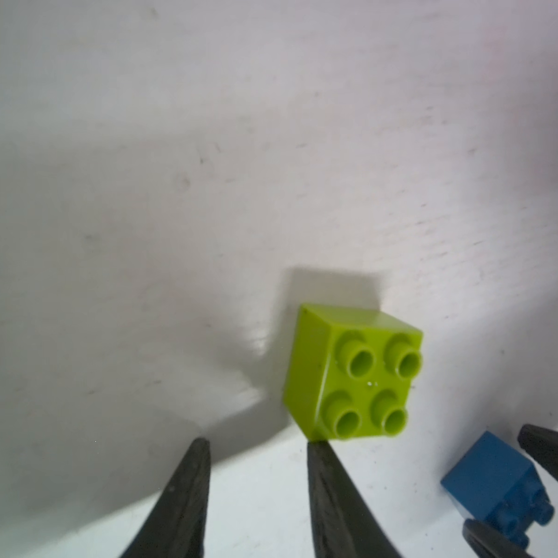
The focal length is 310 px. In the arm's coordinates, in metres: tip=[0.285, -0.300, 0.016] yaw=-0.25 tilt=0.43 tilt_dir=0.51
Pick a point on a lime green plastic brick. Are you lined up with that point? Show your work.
Lime green plastic brick: pixel (356, 349)
Where the gripper would land: (255, 437)
Gap right in the picture: about 0.022 m
Gap up in the picture: about 0.034 m
Picture right, in the arm's axes = (cos(yaw), sin(yaw)) = (cos(-0.25), sin(-0.25)) = (0.969, -0.247)
Picture up, in the arm's axes = (-sin(yaw), cos(yaw)) = (0.247, 0.969)
Move = gap right * picture right + gap up * picture up = 0.022 * (0.969, -0.247) + 0.034 * (0.247, 0.969) = (0.030, 0.028) m
Target = tip + move = (0.285, -0.300) + (0.030, 0.028) = (0.315, -0.272) m
Length of the move = sqrt(0.030^2 + 0.028^2) = 0.041 m
Lined up (within 0.02 m)? 0.041 >= 0.02, so no
